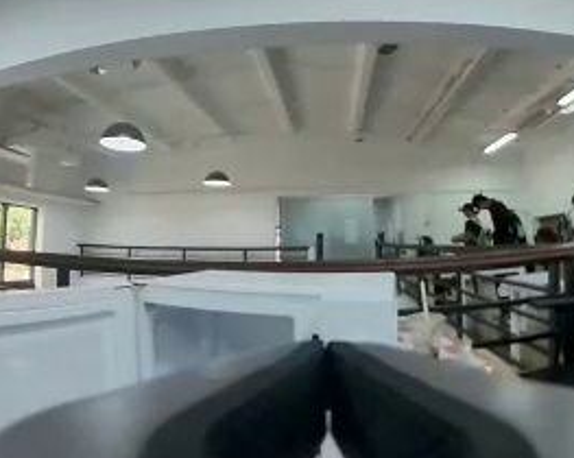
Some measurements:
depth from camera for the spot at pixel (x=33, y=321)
1.3 ft

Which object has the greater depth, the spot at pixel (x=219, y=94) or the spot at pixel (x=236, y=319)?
the spot at pixel (x=219, y=94)

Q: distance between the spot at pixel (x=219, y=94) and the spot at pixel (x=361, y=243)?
12.3 ft

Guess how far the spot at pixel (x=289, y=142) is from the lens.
20.5 ft

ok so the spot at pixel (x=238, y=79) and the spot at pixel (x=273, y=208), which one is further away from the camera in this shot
the spot at pixel (x=273, y=208)

